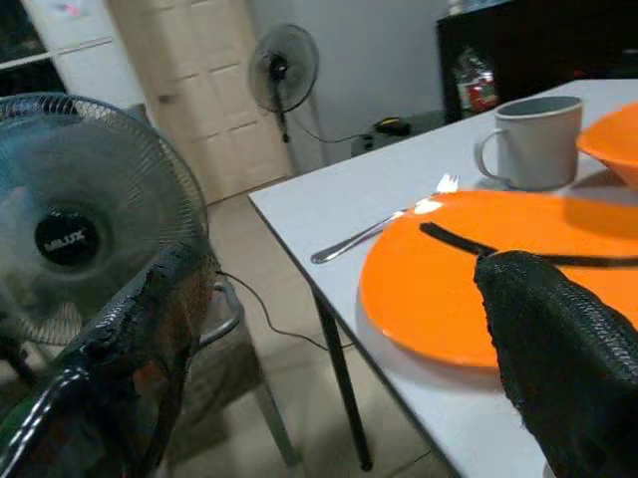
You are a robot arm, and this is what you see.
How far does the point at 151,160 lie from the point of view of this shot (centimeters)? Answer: Roughly 65.1 centimeters
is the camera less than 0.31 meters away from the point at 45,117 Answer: No
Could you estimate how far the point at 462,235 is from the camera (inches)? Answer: Roughly 14.1 inches
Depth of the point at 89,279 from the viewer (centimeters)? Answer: Roughly 65.0 centimeters
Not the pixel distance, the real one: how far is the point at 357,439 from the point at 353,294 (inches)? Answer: Roughly 24.5 inches
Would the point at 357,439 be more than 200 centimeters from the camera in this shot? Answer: No
